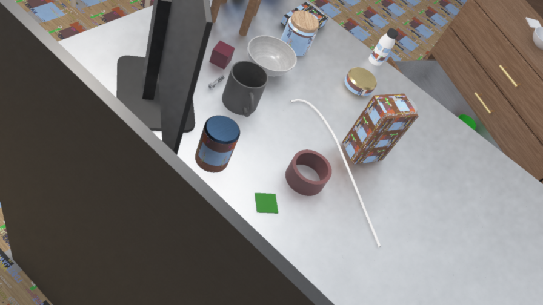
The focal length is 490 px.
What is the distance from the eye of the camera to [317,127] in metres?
1.227

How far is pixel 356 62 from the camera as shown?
1437 mm

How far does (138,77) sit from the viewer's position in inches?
44.55

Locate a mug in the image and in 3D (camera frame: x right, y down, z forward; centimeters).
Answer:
(243, 94), at (-6.4, -13.2, 111.9)

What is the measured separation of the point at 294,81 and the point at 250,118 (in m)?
0.198

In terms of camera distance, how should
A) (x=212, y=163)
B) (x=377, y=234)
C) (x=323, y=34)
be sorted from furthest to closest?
(x=323, y=34) → (x=377, y=234) → (x=212, y=163)

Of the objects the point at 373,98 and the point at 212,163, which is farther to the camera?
the point at 373,98

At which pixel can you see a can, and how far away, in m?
(217, 143), 0.966 m

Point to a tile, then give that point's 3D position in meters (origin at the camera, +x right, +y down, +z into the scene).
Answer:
[266, 203], at (-0.011, 0.107, 1.039)

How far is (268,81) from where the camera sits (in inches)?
50.08

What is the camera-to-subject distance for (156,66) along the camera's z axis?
40.36 inches

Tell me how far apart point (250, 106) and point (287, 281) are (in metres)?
0.538

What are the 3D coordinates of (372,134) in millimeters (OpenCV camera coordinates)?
(228, -40, 1110)

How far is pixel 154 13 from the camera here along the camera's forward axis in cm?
92.9

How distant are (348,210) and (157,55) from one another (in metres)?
0.528

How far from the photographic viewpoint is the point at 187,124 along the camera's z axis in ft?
3.581

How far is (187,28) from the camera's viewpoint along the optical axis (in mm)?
733

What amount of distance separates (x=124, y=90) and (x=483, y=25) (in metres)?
1.637

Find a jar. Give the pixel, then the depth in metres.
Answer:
(300,31), 1.303 metres

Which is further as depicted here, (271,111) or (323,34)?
(323,34)

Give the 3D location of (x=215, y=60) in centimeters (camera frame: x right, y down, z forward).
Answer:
(-14.1, -23.2, 123.7)
